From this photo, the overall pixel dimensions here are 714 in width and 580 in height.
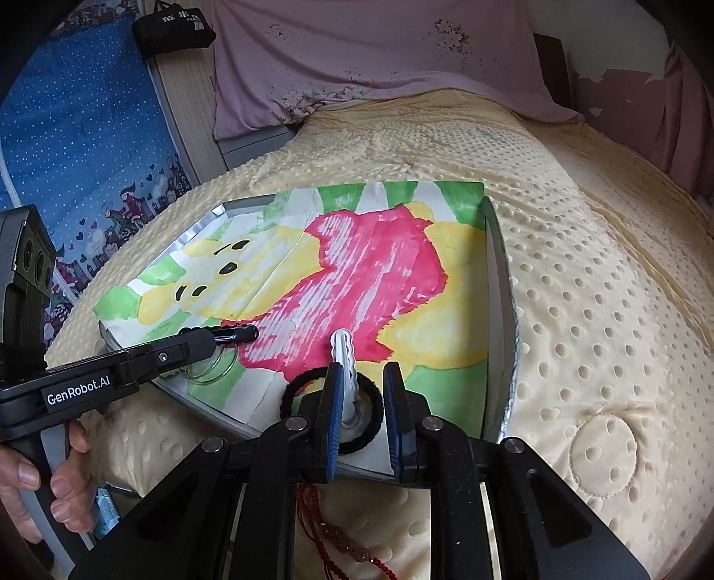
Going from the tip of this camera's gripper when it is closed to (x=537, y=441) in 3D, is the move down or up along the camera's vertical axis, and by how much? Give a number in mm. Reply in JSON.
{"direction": "down", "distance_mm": 34}

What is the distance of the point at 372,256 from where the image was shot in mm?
236

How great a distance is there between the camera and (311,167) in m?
0.438

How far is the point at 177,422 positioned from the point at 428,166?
42.9 centimetres

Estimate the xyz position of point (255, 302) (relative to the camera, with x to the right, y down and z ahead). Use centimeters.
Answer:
(-8.6, 0.1, 21.6)

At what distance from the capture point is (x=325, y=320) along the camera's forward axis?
0.187m

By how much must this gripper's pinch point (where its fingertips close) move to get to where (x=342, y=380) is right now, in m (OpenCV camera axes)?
(-0.008, -0.004, -0.021)

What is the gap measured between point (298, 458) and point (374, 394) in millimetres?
74

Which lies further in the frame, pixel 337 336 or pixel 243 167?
pixel 243 167

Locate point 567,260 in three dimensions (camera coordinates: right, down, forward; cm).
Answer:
(17.5, -3.4, 18.0)

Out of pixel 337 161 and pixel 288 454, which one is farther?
pixel 337 161

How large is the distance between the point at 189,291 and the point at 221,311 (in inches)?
2.88

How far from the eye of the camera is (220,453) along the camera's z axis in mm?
62

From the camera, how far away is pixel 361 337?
172mm

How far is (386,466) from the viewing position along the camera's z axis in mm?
109

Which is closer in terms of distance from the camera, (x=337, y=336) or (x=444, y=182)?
(x=337, y=336)

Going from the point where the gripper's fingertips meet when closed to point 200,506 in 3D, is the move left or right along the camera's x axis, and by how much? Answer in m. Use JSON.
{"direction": "left", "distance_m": 0.038}

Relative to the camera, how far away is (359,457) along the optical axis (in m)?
0.115

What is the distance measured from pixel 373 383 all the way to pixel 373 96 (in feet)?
3.879

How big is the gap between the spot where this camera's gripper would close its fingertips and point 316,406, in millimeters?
42

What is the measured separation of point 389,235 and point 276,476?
225mm

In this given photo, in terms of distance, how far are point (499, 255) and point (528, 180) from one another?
234mm

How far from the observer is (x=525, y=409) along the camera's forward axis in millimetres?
117

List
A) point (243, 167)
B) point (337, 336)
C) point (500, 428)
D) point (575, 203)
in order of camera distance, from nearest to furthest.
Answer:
point (500, 428), point (337, 336), point (575, 203), point (243, 167)

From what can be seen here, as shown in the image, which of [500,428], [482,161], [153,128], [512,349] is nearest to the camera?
[500,428]

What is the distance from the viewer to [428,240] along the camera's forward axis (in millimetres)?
233

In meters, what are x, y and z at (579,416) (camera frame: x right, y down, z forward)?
(0.121, 0.063, 0.104)
